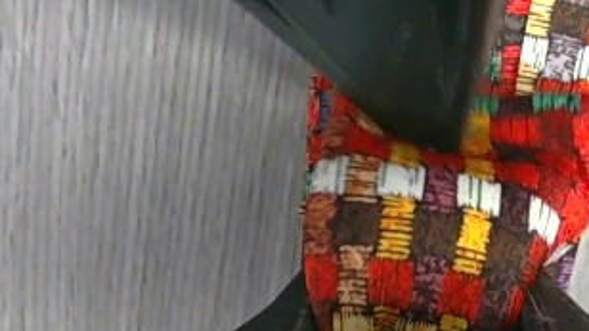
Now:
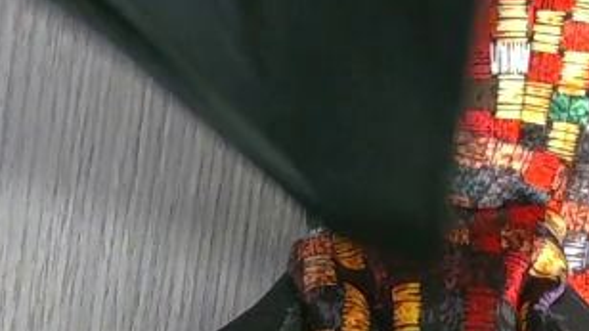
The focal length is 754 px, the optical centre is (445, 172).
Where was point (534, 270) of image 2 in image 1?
moved
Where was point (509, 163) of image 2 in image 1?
moved
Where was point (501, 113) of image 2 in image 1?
out of view
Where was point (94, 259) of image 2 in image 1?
[49, 118]
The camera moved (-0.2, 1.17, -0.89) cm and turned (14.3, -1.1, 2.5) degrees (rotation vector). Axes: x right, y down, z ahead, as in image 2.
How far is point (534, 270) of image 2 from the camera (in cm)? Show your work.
Match in image 1: it moved, so can't triangulate
Depth ≈ 11.4 cm
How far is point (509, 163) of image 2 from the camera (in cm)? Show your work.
Match in image 1: it moved, so can't triangulate
Depth ≈ 13.8 cm
